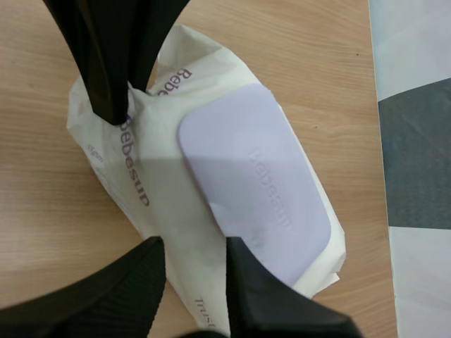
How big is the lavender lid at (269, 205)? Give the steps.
True size: about 11.0 cm
Edge pixels: (217, 100), (303, 273)
Size in the image = sqrt((303 - 217)^2 + (273 - 100)^2) = 193 px
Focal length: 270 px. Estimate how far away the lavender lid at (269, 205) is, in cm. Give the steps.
Distance from the camera = focal length * true size / size in the image = 270 * 11.0 / 193 = 15.4 cm
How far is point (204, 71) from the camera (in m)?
0.154
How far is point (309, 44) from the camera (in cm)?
29.8
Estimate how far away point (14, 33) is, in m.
0.176
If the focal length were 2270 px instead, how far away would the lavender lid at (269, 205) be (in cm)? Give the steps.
Distance from the camera = focal length * true size / size in the image = 2270 * 11.0 / 193 = 129.4 cm
